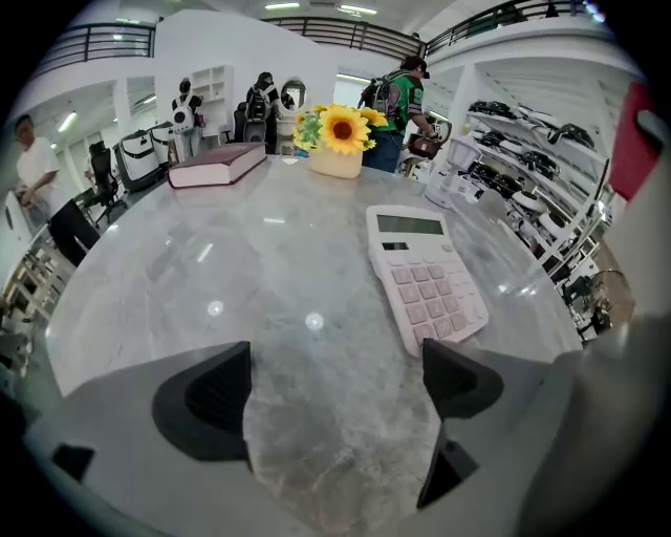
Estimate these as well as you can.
Tell me the distance from the camera to the book located at <217, 165>. Answer: about 0.204 m
Which is further into the scene, the point at <430, 356> or the point at <430, 257>? Answer: the point at <430, 257>
What distance separates the point at <388, 257> from the camera? Answer: about 0.141 m
